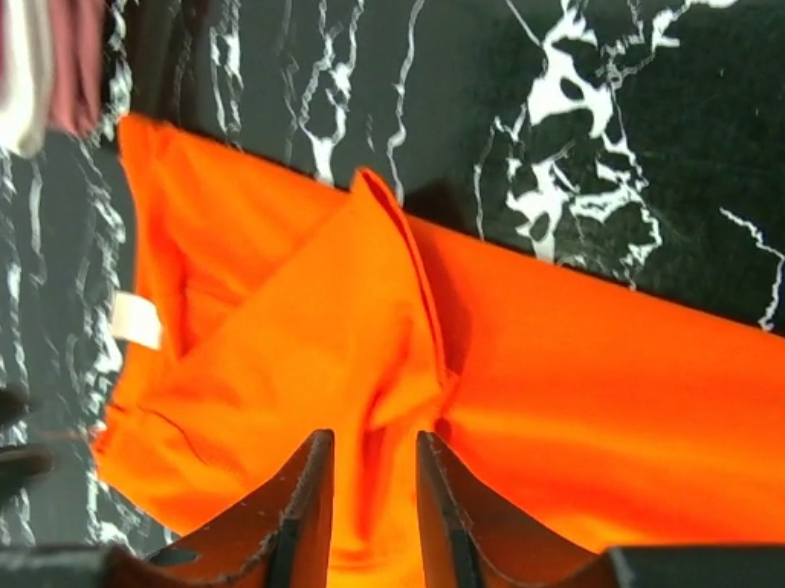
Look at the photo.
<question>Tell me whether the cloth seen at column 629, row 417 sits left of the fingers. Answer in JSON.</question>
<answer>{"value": false}</answer>
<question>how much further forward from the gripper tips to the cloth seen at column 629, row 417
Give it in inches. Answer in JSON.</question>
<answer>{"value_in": 1}</answer>
